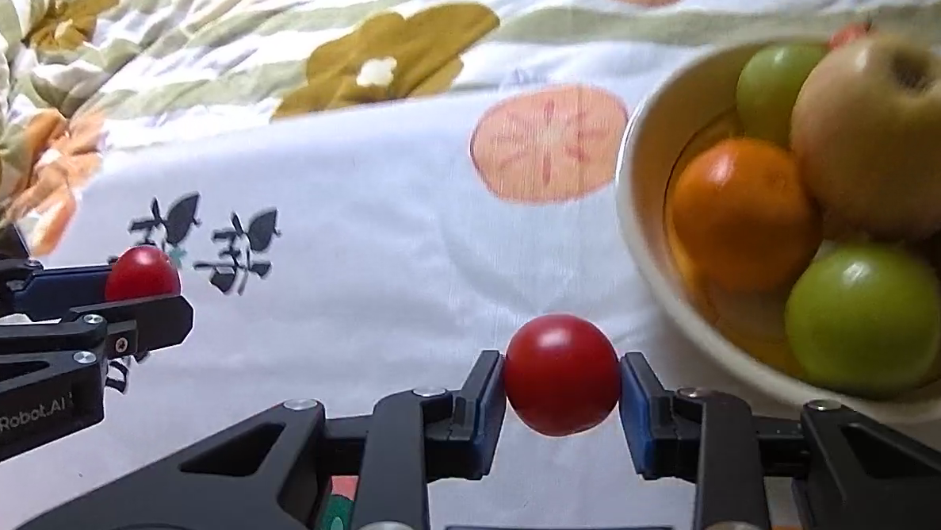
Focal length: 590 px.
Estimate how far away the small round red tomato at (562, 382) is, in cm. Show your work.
Physical span ~ 2.8 cm
Edges: (562, 314), (562, 435)
Span in pixels = 435 - 314 = 121 px
Distance = focal length * physical span / span in pixels = 590 * 2.8 / 121 = 13.7 cm
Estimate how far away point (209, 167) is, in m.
0.32
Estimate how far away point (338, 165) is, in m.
0.31
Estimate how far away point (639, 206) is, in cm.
22.4
